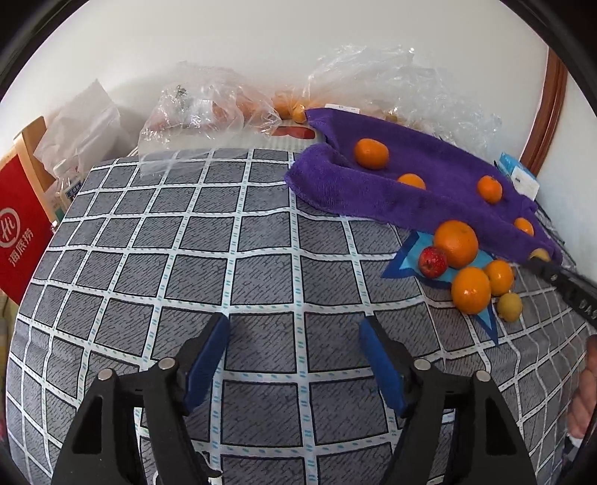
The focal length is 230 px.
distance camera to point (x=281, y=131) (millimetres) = 295
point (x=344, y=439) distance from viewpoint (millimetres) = 80
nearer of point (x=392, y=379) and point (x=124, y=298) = point (x=392, y=379)
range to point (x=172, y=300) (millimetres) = 121
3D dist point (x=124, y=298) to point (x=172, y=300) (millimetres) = 36
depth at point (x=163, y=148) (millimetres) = 210
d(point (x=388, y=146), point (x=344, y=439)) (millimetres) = 339
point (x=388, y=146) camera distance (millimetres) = 283
